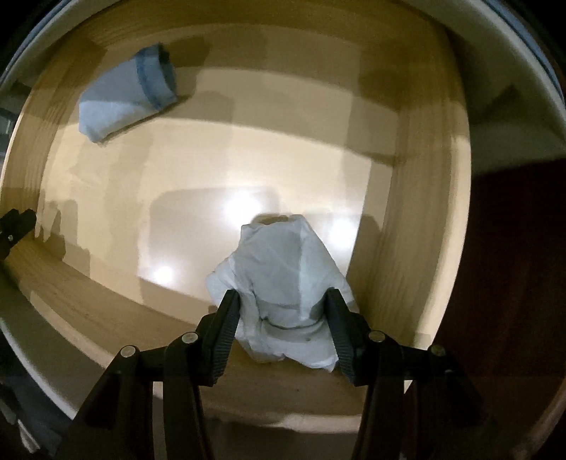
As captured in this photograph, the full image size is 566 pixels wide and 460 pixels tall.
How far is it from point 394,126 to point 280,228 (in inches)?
3.90

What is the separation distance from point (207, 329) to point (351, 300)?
0.246 feet

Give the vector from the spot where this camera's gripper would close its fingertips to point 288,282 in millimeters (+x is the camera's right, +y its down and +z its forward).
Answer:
(2, -15, -23)

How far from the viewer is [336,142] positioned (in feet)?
0.37

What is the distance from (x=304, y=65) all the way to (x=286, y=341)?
167 millimetres

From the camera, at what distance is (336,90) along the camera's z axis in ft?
0.36

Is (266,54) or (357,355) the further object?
(266,54)

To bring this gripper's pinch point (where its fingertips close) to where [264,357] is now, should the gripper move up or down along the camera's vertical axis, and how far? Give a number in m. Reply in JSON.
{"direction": "down", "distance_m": 0.031}

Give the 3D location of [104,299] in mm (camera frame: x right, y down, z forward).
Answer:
(-126, 43, 112)

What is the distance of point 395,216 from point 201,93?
14.1 centimetres

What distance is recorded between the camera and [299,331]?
0.11 m

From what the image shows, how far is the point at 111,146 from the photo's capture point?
0.11 metres

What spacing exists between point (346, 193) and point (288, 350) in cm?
9.0

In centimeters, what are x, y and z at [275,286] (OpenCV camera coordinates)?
(-0.3, 2.4, 10.6)

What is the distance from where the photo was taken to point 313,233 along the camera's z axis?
10.6 centimetres

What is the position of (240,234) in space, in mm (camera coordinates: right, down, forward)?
(-21, -2, 111)

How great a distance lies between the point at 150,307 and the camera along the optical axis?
0.380ft

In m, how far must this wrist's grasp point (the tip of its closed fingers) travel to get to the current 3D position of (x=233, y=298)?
0.04

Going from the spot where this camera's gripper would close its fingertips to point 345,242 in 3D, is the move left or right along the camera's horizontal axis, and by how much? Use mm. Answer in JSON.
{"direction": "right", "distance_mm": 33}

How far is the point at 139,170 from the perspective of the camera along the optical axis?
4.41 inches

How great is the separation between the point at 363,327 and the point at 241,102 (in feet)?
0.44

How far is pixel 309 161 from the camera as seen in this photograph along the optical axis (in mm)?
112

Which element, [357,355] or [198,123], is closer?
[357,355]

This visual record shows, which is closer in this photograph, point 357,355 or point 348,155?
point 357,355

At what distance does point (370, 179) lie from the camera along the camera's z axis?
11.3 centimetres
